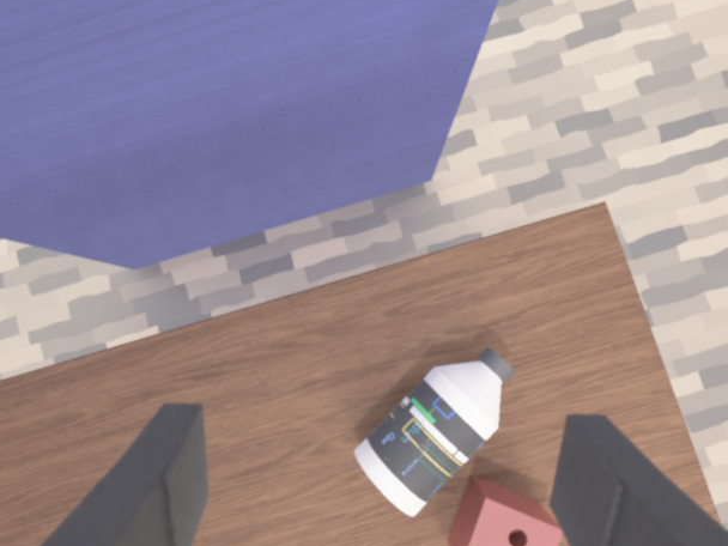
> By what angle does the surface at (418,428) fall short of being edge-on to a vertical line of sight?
roughly 62°
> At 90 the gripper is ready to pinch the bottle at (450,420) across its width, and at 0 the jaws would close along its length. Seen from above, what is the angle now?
roughly 47°
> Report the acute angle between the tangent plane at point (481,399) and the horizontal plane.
roughly 38°
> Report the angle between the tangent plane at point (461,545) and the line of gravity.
roughly 1°
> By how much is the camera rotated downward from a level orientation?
roughly 84°
